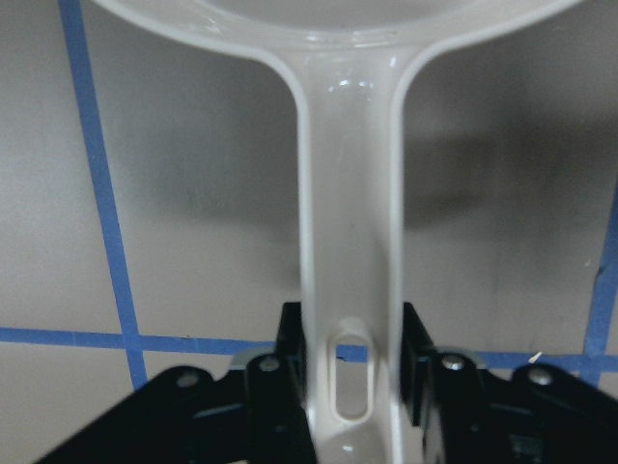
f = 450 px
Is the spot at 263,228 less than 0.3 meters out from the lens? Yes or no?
yes

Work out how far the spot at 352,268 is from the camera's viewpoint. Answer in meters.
Its depth is about 0.173 meters.

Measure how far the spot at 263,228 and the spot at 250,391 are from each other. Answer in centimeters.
Around 12.8 centimeters.

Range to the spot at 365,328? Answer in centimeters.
The depth is 17.0 centimeters.

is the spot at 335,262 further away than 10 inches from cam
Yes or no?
no

